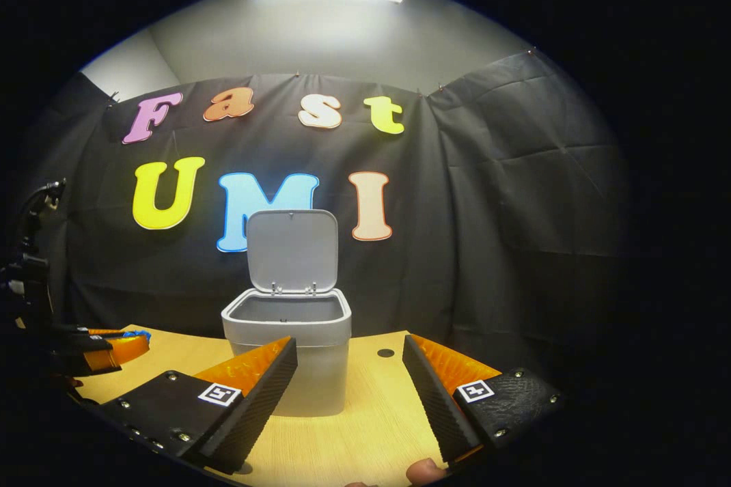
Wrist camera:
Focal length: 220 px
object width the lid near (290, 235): 19.8 cm
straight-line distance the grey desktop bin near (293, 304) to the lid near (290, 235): 17.8 cm
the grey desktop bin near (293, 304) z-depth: 46.4 cm
